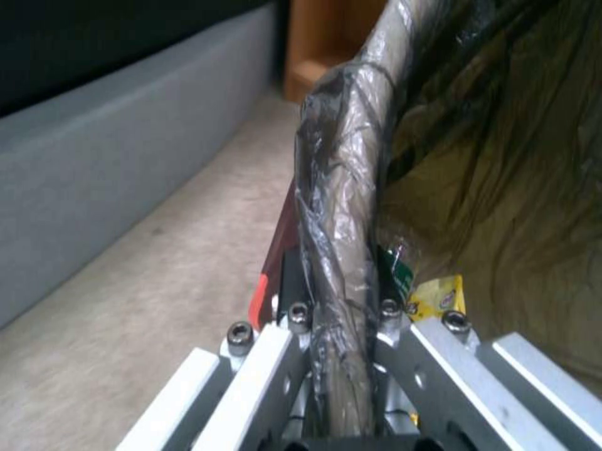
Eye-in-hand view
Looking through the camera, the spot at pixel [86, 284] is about 42.6 cm away.
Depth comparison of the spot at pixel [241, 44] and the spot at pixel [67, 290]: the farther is the spot at pixel [241, 44].
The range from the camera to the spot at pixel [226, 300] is 47.4 cm.
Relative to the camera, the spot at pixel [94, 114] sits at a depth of 37.9 cm.
